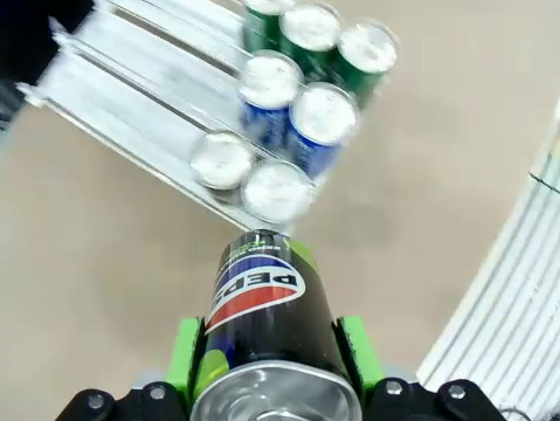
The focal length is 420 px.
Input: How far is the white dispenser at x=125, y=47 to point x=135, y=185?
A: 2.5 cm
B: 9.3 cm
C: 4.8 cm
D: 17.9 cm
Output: D
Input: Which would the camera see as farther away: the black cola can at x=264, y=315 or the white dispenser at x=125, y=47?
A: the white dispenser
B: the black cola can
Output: A
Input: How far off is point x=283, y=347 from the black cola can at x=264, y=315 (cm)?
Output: 1.7 cm
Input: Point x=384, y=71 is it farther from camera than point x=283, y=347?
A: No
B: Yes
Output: B
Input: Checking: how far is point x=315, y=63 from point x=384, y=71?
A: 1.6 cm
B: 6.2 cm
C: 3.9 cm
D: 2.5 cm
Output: B
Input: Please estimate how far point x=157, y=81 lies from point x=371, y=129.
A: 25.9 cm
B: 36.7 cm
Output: A
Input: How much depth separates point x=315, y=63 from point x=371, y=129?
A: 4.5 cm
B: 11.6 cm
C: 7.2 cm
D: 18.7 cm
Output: B
